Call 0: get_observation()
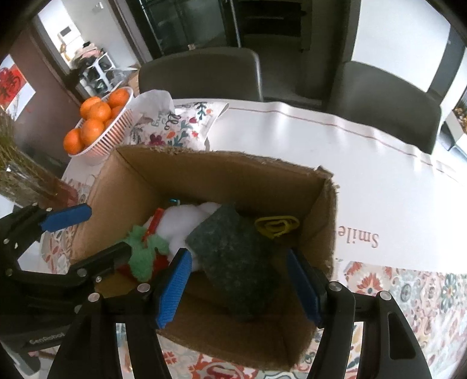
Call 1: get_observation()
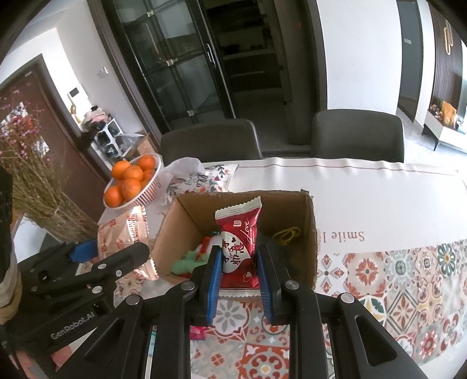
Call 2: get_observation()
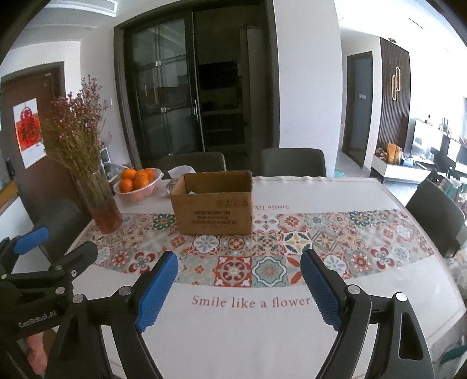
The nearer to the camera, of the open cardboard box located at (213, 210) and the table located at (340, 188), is the open cardboard box.
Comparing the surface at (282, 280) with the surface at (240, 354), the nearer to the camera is the surface at (240, 354).
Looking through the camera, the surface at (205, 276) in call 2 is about 44 centimeters away.
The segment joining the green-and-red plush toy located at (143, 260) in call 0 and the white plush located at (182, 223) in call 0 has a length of 7 centimeters.
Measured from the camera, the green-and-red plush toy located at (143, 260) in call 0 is 19 centimeters away.
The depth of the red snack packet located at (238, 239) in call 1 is 11 centimeters.
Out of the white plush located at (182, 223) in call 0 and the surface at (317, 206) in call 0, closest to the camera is the surface at (317, 206) in call 0.
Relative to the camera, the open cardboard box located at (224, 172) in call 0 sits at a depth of 17 centimeters.
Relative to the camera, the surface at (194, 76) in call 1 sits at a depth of 125 centimeters.
